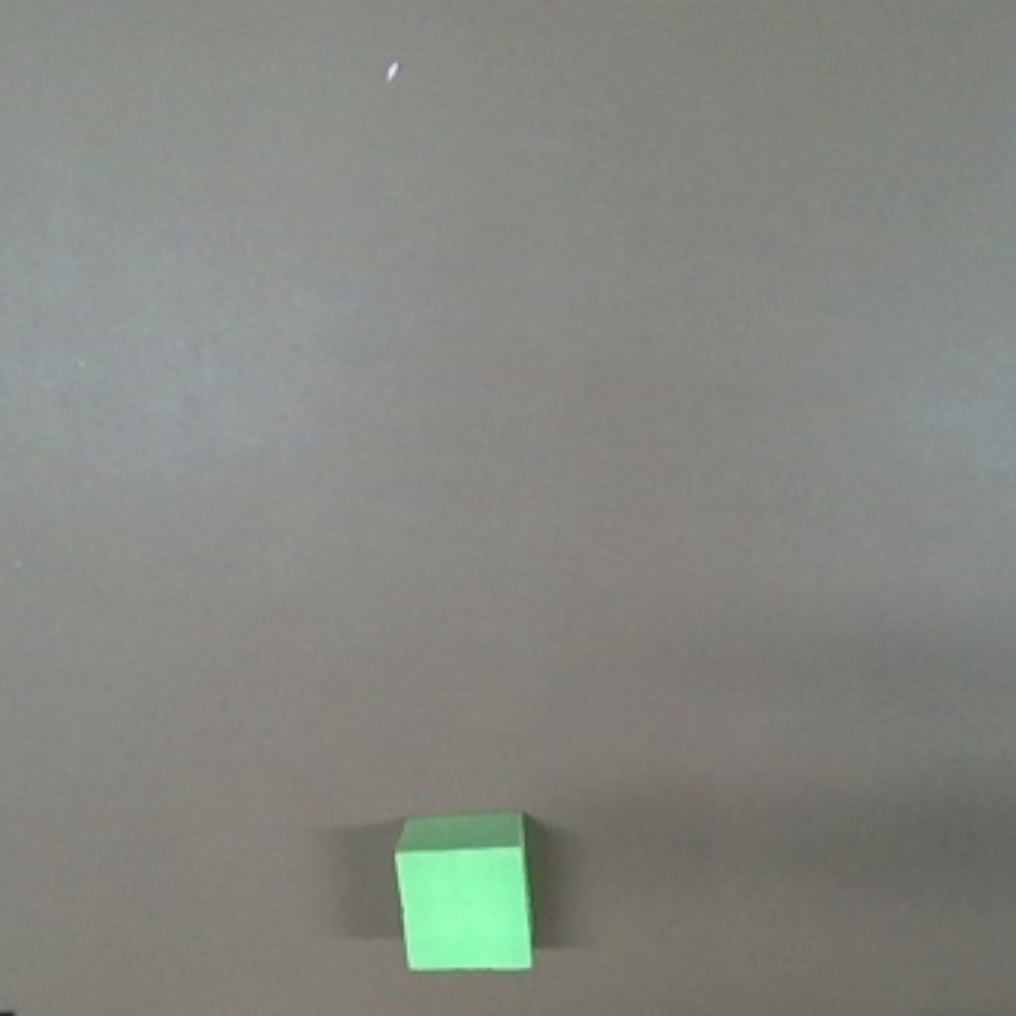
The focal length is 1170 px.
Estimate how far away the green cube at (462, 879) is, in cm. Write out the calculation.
Real size ≈ 7.5 cm
Opposite edges: (459, 815), (468, 968)
Apparent size = sqrt((468 - 459)^2 + (968 - 815)^2) = 153 px
Distance from the camera = focal length * real size / apparent size = 1170 * 7.5 / 153 = 57.4 cm
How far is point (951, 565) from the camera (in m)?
0.576
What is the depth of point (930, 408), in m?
0.566
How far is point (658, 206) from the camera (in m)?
0.559
